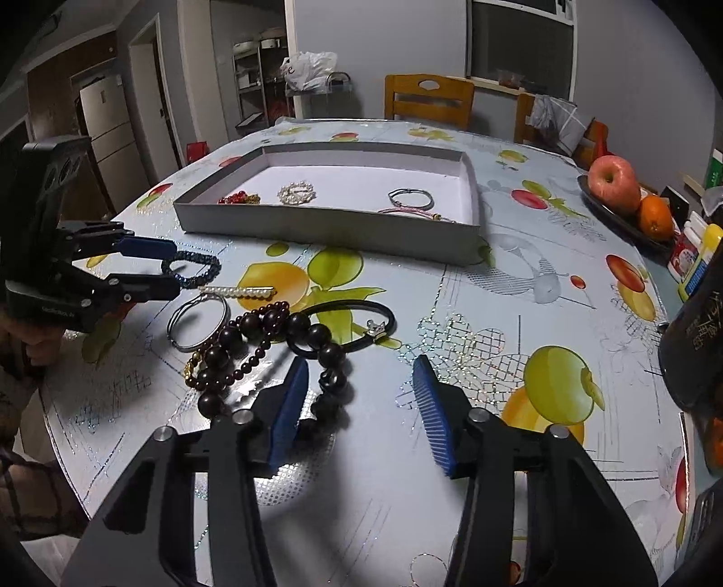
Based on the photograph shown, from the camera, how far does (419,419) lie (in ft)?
0.402

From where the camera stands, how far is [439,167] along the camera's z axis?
1.042 feet

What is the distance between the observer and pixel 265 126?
216.0 cm

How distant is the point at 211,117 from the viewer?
6.049 feet

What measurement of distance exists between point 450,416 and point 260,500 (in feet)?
0.301

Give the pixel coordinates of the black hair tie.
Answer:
[344,325]

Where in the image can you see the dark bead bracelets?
(253, 348)

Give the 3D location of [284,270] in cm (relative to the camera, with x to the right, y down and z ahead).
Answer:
(-5.6, -1.9, 20.5)

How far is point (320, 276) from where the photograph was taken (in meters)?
0.198

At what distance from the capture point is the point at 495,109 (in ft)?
3.151

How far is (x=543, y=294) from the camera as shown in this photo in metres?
0.178

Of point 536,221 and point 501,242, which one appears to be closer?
point 501,242

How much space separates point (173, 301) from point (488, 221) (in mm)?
295

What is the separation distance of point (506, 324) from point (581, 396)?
0.070 meters

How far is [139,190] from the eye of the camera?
2442 mm

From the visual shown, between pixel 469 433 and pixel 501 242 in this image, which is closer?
pixel 469 433

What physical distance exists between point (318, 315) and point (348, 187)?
0.188m

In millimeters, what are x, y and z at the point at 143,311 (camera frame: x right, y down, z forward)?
(-178, 12, 179)
